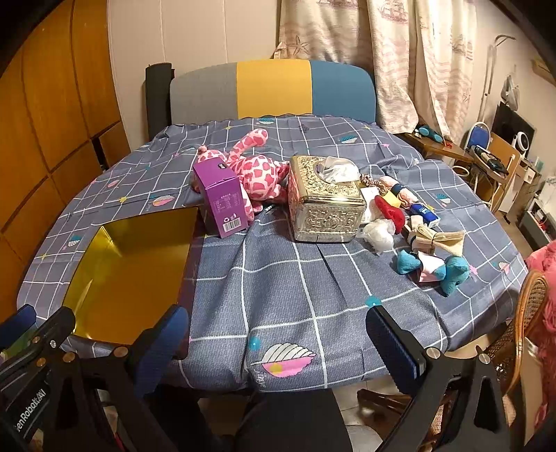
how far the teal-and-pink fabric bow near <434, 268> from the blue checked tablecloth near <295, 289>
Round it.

0.25 metres.

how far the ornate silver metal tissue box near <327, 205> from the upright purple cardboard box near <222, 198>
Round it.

0.17 metres.

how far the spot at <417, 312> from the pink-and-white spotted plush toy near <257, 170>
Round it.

0.38 metres.

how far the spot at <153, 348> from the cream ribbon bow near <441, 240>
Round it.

0.42 metres.

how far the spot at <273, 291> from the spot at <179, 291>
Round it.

0.14 metres.

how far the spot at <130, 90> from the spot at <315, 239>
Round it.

1.55 metres.

